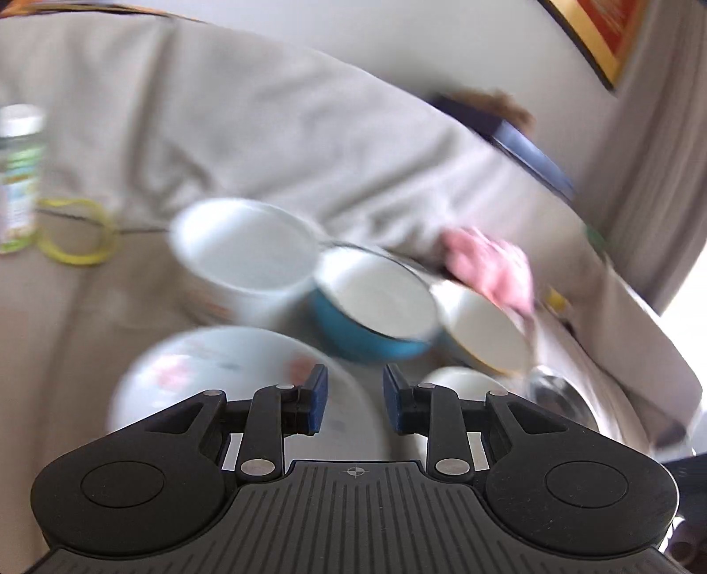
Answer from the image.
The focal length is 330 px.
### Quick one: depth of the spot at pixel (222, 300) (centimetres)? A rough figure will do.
25 cm

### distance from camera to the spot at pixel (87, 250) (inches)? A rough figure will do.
12 in

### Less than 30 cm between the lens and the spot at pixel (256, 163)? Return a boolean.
False

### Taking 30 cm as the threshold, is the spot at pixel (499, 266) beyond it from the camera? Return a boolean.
True

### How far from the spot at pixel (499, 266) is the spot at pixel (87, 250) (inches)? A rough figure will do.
27 in

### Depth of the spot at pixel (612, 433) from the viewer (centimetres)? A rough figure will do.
44 cm

